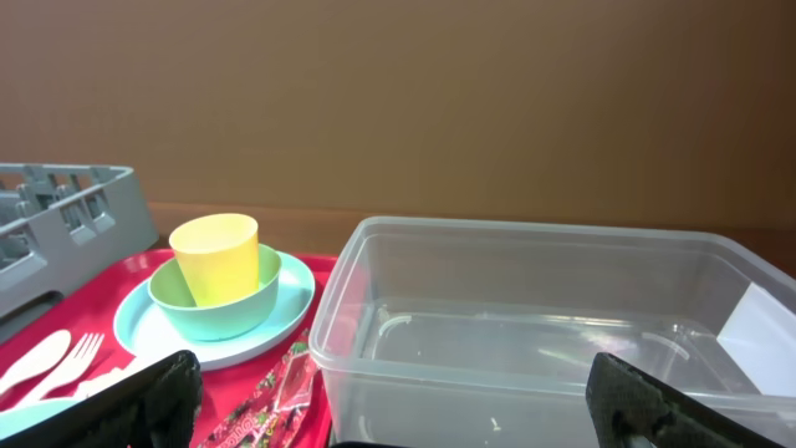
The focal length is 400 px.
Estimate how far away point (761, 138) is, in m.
0.521
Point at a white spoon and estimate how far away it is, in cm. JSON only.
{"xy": [42, 356], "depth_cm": 33.6}
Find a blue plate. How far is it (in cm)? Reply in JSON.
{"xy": [20, 417], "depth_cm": 28.1}
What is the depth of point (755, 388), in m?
0.288
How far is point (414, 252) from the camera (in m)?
0.369
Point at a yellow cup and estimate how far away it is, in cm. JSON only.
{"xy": [217, 286], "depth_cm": 35.0}
